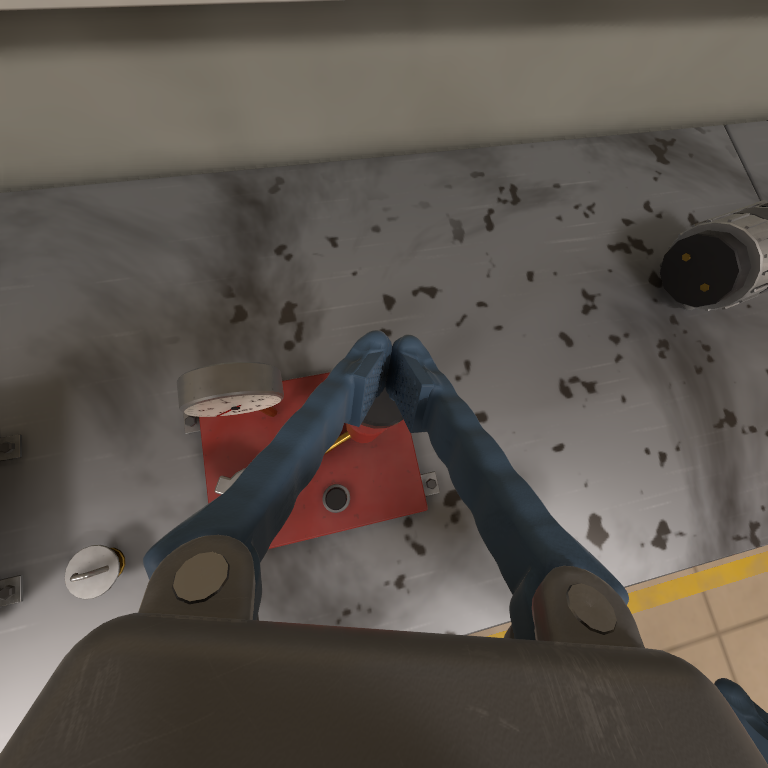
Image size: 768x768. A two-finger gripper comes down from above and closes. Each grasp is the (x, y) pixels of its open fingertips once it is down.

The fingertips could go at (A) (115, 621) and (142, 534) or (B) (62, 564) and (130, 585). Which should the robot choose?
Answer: B

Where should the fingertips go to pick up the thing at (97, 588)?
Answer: [[89, 536], [107, 602]]

